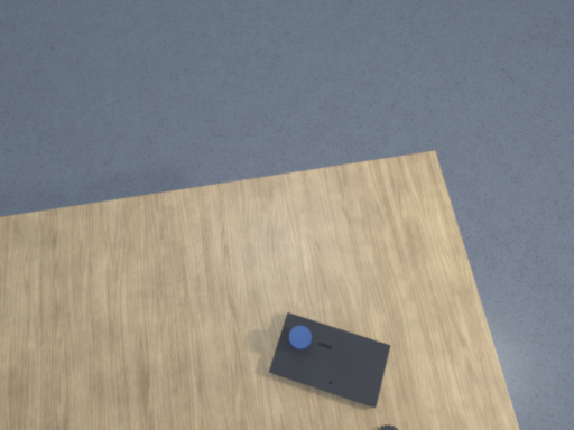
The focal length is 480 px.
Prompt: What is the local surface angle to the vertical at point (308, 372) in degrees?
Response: 90

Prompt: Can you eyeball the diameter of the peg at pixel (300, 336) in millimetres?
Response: 38

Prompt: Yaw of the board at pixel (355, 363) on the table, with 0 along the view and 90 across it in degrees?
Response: 70

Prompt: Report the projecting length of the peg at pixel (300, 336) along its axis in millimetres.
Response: 36

